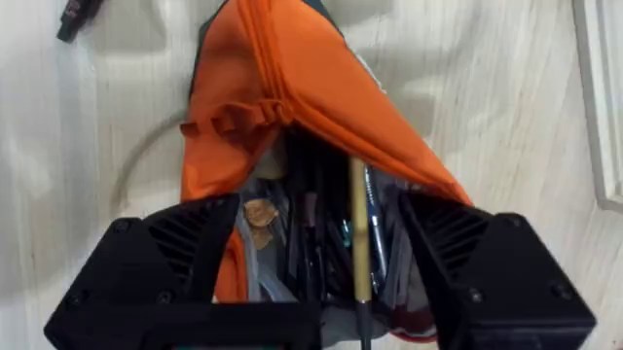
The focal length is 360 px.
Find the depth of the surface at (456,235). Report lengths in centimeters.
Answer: About 13.9 centimeters from the camera.
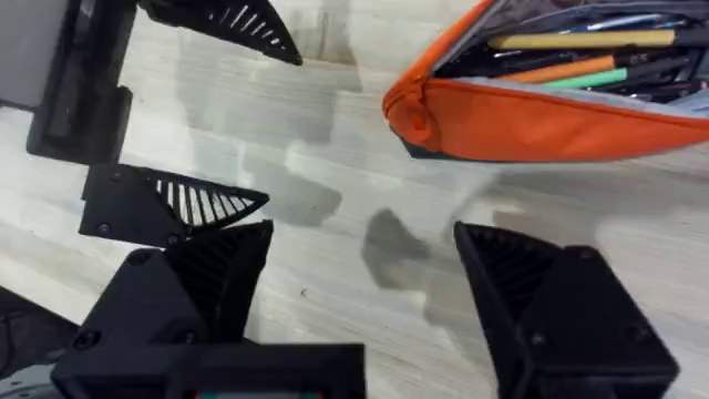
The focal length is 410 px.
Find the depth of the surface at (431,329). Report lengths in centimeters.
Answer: About 35.2 centimeters from the camera.
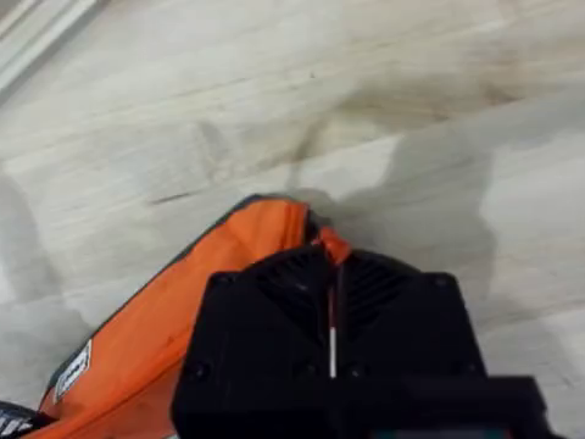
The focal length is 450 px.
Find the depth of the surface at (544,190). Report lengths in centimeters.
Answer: About 26.8 centimeters from the camera.
